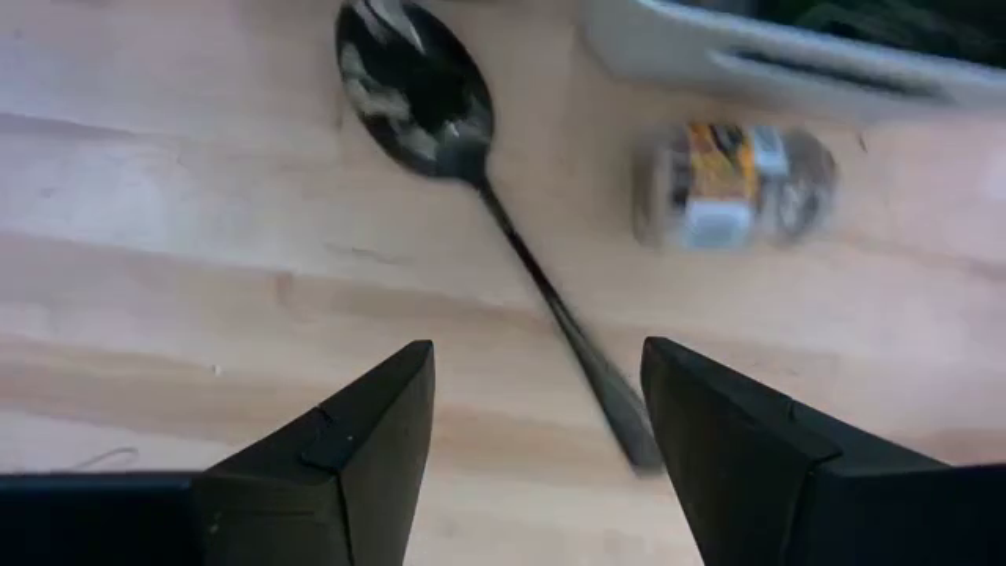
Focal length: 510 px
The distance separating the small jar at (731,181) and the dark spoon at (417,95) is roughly 4 inches.
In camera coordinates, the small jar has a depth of 6 inches.
